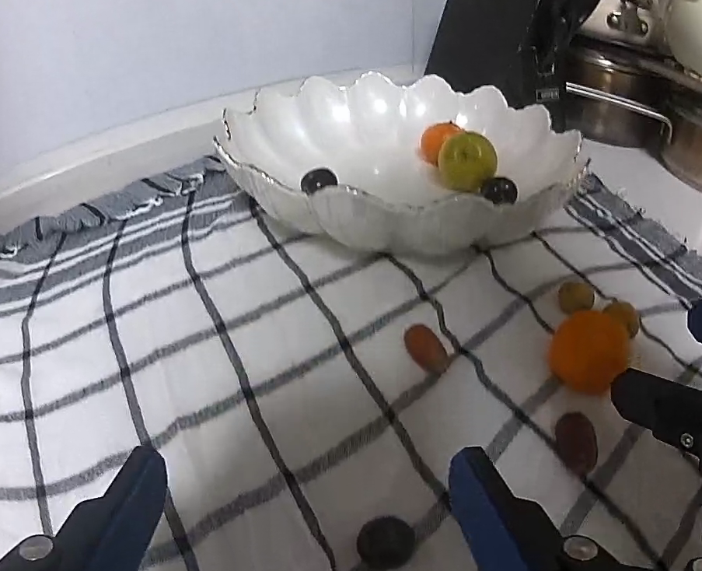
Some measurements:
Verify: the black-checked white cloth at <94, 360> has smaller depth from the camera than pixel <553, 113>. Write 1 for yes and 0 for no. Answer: 1
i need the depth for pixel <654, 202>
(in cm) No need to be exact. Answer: 42 centimeters
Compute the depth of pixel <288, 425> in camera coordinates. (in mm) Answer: 218 millimeters
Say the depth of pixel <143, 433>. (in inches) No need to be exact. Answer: 8 inches
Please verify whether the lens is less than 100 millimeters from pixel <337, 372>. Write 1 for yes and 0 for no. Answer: 0
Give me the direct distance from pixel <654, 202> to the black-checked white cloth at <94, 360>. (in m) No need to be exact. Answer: 0.51 meters
